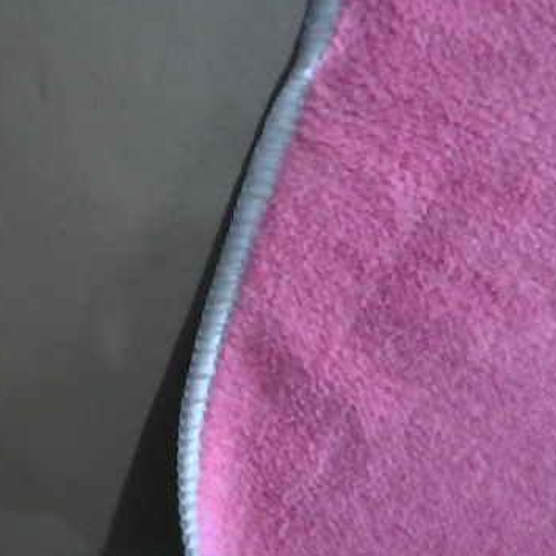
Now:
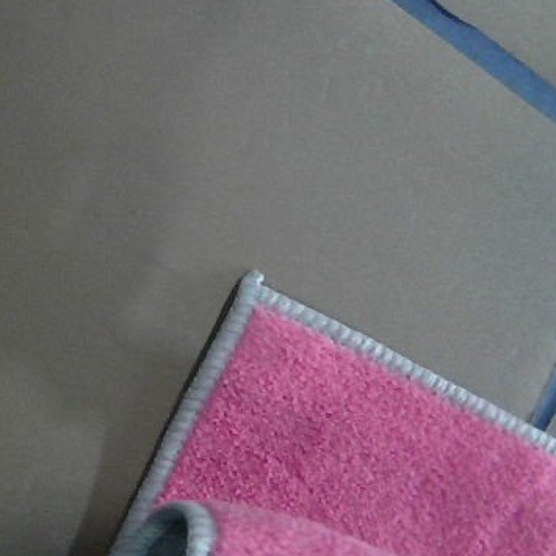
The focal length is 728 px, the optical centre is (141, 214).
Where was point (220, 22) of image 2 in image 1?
out of view
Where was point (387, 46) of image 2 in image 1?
out of view
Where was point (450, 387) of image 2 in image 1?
out of view
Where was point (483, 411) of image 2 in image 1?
out of view
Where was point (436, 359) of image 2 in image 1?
out of view
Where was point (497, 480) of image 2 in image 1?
out of view
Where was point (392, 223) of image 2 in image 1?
out of view
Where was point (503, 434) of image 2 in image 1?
out of view
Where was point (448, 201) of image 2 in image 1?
out of view
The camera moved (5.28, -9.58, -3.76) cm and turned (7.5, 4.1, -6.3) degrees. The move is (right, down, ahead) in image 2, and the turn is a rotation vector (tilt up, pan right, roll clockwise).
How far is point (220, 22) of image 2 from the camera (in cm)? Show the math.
In image 1: out of view, so can't triangulate
Depth ≈ 22.4 cm
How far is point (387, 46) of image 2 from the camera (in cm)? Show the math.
In image 1: out of view, so can't triangulate
Depth ≈ 23.7 cm
